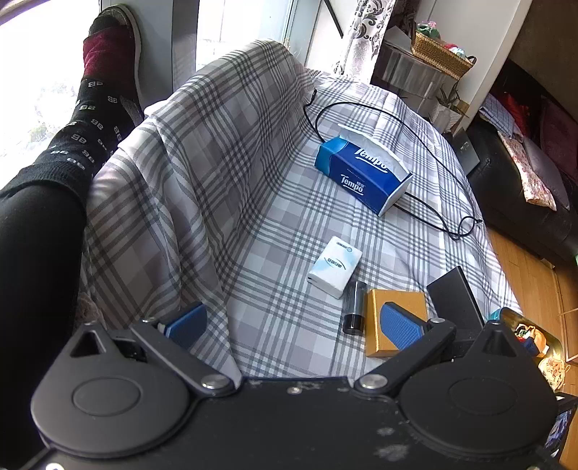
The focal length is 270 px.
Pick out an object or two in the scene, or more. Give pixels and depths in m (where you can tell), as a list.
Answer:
- small white tissue pack [335, 265]: 0.360 m
- black cable [455, 235]

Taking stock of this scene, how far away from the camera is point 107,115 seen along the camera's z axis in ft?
0.798

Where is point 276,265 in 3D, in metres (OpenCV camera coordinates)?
(-0.027, 0.039, 0.377)

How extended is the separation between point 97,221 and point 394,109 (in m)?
0.769

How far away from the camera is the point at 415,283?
395mm

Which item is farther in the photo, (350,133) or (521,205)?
(521,205)

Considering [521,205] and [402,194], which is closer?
[402,194]

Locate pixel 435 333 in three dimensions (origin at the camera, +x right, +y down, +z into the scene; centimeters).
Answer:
(4.6, 3.2, 7.7)

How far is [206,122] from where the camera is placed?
0.924 feet

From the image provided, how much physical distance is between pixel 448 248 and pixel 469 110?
108.8cm

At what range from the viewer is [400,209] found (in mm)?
494

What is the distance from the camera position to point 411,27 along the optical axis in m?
0.877

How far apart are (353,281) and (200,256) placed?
22.2 centimetres

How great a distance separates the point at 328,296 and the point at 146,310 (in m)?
0.235

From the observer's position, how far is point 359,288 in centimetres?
35.3

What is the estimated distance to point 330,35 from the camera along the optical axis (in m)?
1.090

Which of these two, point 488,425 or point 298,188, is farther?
point 298,188

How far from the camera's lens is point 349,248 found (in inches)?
15.00
